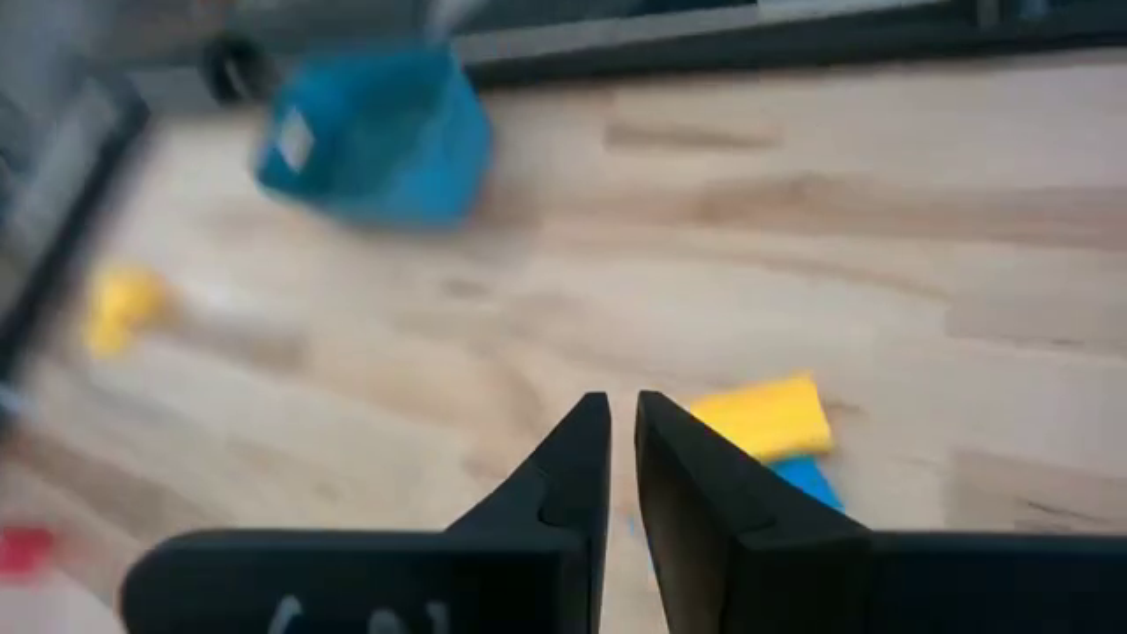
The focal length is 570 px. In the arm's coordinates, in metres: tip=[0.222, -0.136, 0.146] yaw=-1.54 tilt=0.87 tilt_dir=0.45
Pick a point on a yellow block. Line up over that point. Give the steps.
Yellow block: at (759, 420)
Where the gripper would land: (757, 501)
Error right in the image ≈ 0.009 m
Error up in the image ≈ 0.028 m
Image right, in the arm's axes = (cos(yaw), sin(yaw)) = (cos(-1.54), sin(-1.54)) = (0.031, -1.000)
Image up, in the arm's axes = (-sin(yaw), cos(yaw)) = (1.000, 0.031)
Move = error right · image right + error up · image up = 0.009 · (0.031, -1.000) + 0.028 · (1.000, 0.031) = (0.028, -0.008) m
Goal = tip + move = (0.222, -0.136) + (0.028, -0.008) = (0.250, -0.144) m
Length of the move = √(0.028² + (-0.008)²) = 0.029 m
Lined up to begin with (within 0.02 m)? 0.029 ≥ 0.02, so no
